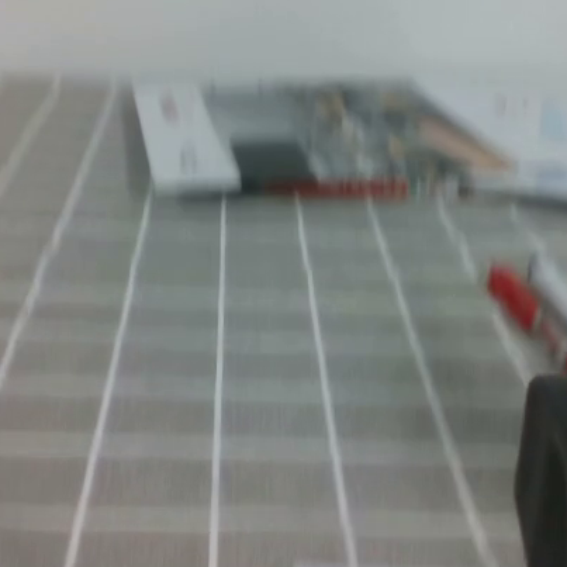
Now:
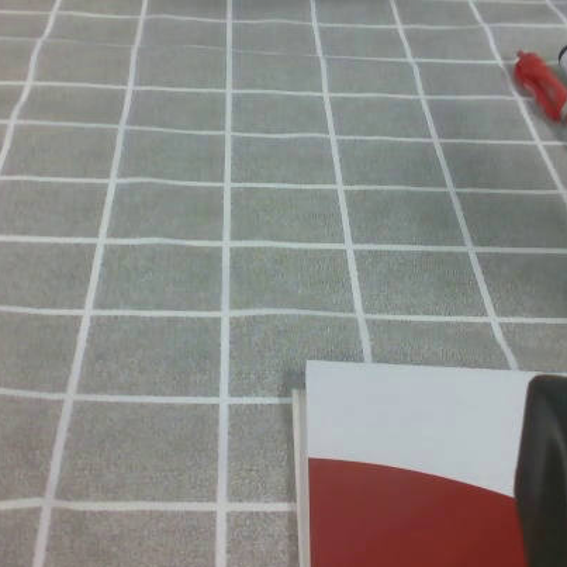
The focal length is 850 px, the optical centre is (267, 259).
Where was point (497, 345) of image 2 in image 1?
[481, 559]
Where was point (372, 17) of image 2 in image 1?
[354, 234]
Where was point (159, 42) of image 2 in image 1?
[157, 257]
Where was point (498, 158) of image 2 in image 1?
[476, 368]
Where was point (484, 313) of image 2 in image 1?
[468, 525]
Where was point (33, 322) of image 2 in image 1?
[24, 536]
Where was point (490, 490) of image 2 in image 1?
out of view
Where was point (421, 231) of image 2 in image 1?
[404, 440]
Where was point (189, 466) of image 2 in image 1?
out of view
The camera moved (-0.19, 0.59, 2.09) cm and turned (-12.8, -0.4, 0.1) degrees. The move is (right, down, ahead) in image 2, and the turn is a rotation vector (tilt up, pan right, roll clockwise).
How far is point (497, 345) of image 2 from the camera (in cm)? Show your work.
Same point in image 1: (481, 559)
Lens distortion: small
With the camera's turn undone = (481, 559) rotated by (12.8, 0.4, -0.1) degrees = (477, 358)
Disparity in x = 477 - 497 = -20 px
Pixels from centre = 477 - 267 = 210 px
Depth = (focal length · move right - pixels from centre · move ahead) / disparity = (850 · (-0.19) - 210 · 2.09) / (-20) = (-161.5 - 438.9) / (-20) = -600.4 / (-20) = 30.0 cm
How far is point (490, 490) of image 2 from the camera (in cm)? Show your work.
Same point in image 1: out of view, so can't triangulate
Depth by eye ≈ 24.7 cm
